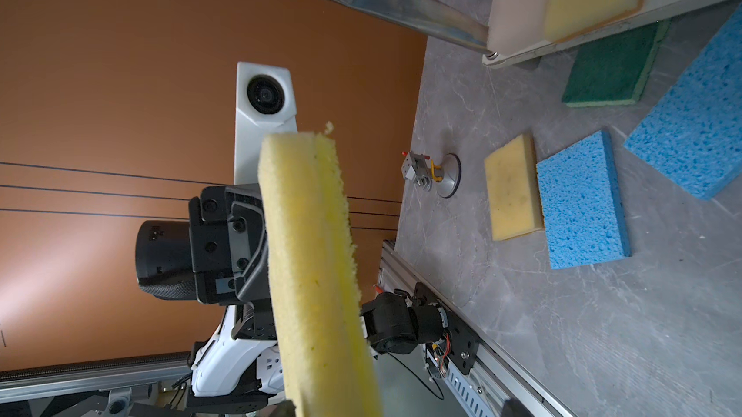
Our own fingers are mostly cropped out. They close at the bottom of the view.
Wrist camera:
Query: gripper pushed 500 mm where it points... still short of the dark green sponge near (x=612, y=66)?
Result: nope
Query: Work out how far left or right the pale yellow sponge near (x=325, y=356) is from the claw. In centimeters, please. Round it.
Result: 2 to the left
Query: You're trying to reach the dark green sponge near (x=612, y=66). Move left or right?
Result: right
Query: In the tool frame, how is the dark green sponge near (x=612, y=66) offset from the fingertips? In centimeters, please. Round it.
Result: 20 to the right, 11 up, 25 forward
